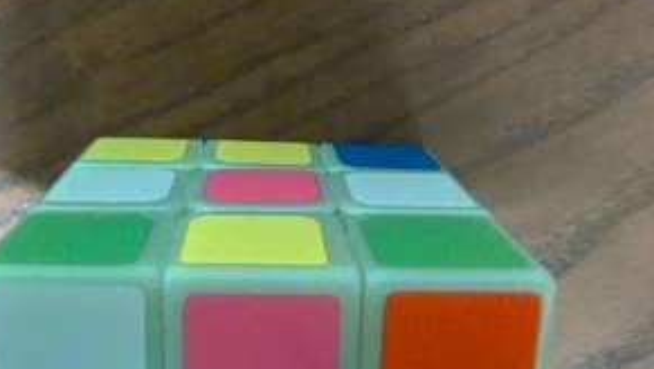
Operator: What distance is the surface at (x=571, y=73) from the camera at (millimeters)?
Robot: Maybe 125 mm.
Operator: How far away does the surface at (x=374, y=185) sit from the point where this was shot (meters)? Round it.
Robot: I'd estimate 0.10 m.
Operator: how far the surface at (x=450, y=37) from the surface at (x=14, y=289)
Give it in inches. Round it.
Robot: I'd say 3 in.
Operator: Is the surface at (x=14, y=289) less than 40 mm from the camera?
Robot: no
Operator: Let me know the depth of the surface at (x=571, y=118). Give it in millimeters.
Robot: Somewhere near 127 mm.
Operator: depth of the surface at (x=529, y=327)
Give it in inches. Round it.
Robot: It's about 3 in away.
